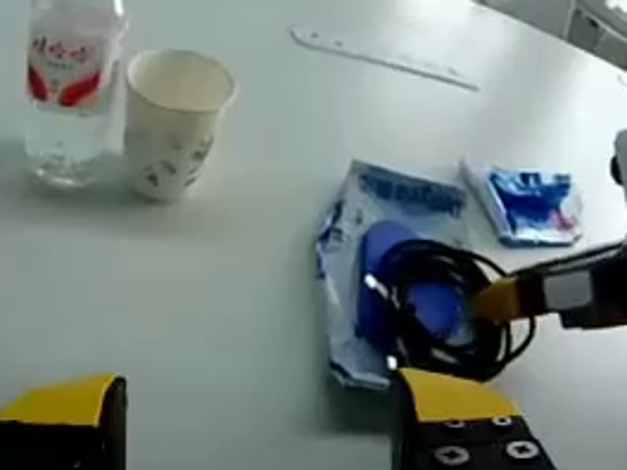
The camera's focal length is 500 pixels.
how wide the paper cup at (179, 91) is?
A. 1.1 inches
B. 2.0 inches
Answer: B. 2.0 inches
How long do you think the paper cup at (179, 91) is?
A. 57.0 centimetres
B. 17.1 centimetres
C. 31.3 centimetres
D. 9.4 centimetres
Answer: D. 9.4 centimetres
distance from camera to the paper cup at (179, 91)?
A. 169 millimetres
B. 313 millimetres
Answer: B. 313 millimetres
